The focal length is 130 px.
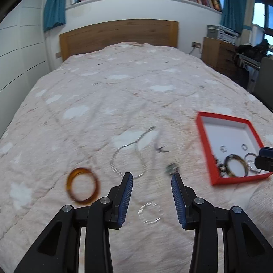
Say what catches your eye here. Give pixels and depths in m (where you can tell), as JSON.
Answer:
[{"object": "small dark trinket", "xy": [171, 169], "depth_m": 0.253}, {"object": "amber bangle", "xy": [83, 186]}, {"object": "silver chain", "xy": [128, 147]}, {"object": "red box", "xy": [210, 156], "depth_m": 0.237}, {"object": "clear bracelet", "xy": [150, 213]}]

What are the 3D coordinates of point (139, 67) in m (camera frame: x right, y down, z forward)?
(0.009, -0.472, 0.794)

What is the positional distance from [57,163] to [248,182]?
18.03 inches

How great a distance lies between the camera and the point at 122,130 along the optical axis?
33.8 centimetres

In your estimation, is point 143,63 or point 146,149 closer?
point 146,149

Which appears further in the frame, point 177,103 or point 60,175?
point 177,103

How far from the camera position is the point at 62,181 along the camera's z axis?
0.237 meters

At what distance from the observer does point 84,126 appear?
0.363 meters

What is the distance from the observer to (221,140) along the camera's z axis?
0.298 m

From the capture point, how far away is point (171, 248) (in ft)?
0.496

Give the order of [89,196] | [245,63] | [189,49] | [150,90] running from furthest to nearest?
[189,49] → [245,63] → [150,90] → [89,196]

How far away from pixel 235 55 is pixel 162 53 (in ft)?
3.391

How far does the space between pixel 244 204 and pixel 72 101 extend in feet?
2.134

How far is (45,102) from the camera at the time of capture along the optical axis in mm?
538

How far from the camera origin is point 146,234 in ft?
0.571

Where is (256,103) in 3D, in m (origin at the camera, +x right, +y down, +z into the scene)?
(0.631, -0.195, 0.447)

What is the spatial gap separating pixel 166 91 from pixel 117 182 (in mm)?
419

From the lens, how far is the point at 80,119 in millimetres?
388
